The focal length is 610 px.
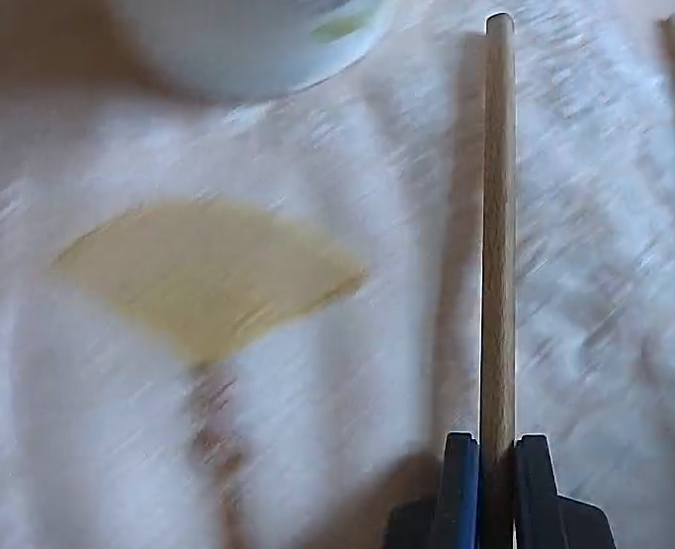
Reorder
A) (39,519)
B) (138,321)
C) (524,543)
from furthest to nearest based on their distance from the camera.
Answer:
(138,321)
(39,519)
(524,543)

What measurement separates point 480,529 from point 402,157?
9.7 centimetres

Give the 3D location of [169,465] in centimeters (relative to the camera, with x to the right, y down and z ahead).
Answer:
(-3.8, 3.9, 12.4)

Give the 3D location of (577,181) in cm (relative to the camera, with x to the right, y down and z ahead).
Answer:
(6.5, -2.7, 15.8)

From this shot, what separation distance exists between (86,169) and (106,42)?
47 millimetres

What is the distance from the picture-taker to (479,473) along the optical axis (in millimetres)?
109

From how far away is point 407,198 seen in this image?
0.156 metres

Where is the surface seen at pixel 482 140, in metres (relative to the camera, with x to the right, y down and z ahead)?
(0.040, -0.038, 0.165)

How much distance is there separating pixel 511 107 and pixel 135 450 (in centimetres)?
13.3

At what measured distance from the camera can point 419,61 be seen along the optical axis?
0.179 m

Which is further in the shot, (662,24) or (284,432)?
(662,24)

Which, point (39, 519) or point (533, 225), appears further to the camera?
point (533, 225)

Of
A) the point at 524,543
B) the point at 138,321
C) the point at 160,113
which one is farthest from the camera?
the point at 160,113

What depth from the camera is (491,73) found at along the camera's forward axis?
0.172 meters

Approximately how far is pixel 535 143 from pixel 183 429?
0.392 ft

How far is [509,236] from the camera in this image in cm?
14.7

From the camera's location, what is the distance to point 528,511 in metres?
0.091

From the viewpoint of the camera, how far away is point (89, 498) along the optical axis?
120mm

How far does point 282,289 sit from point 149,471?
0.051m

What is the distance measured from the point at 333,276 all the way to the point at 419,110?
5.8cm

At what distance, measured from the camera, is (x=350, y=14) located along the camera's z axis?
15.4cm

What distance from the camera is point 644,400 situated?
0.428 ft

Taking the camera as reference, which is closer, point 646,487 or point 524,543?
point 524,543
